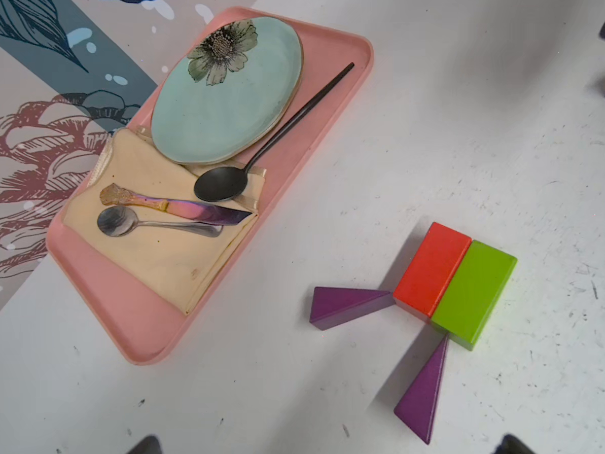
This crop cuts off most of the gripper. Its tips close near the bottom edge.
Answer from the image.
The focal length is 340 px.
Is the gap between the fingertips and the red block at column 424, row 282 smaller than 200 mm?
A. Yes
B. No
A
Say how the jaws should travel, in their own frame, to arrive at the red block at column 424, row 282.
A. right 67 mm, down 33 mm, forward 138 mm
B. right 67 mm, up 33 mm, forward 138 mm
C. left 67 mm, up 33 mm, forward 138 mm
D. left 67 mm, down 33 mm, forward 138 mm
A
